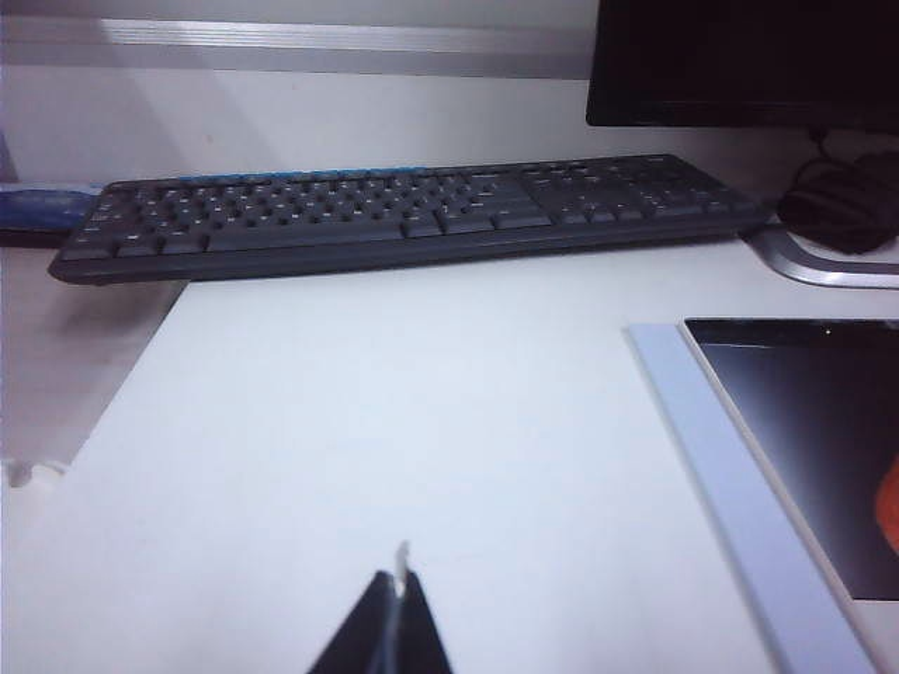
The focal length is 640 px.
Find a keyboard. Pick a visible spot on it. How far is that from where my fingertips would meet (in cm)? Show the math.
Where the fingertips would meet: pixel (399, 594), depth ≈ 9.5 cm
Keyboard: pixel (408, 209), depth ≈ 41.3 cm
Ahead = object depth − fingertip depth = 41.3 − 9.5 = 31.8 cm
Right of the fingertips ≈ -2.5 cm
Down from the fingertips ≈ -12.1 cm
Total distance = √(ahead² + right² + down²) = √(31.8² + (-2.5)² + (-12.1)²) = 34.1 cm
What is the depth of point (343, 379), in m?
0.29
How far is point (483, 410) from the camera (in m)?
0.28
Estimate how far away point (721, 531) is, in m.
0.22
